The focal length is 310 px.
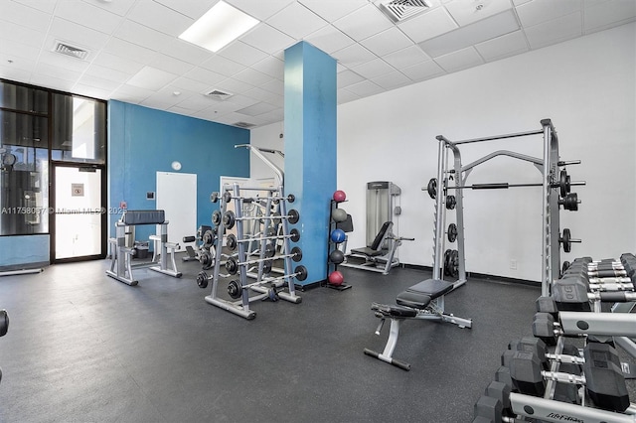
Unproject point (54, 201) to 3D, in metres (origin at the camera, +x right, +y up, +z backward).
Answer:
(-4.79, 0.19, -5.70)

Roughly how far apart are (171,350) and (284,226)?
1797 mm

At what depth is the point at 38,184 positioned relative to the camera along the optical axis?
5.55m

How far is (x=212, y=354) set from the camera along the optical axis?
231cm

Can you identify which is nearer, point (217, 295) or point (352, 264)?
point (217, 295)

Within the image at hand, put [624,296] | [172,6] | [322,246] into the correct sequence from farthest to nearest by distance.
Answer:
[322,246] → [172,6] → [624,296]

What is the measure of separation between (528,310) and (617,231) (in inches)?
61.5

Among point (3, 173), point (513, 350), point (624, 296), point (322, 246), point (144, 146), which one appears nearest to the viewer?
point (624, 296)

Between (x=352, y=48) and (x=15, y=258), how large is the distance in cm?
645

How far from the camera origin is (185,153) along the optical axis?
739cm

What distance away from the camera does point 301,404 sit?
68.4 inches

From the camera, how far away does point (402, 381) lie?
6.41 feet

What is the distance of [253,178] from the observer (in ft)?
28.6

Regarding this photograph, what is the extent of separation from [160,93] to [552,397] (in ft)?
22.3

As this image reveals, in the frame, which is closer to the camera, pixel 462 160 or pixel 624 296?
pixel 624 296

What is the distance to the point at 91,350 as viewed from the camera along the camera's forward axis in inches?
94.3

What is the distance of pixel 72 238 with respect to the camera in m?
5.99

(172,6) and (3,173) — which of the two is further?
(3,173)

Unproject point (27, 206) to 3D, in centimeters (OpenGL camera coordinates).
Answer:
(-507, 10, -546)

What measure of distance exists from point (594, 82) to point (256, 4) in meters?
4.09

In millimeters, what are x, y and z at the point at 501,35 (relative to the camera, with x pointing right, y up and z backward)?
(2297, 2210, -3928)

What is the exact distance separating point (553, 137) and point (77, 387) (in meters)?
4.47

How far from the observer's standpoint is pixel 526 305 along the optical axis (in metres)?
3.44
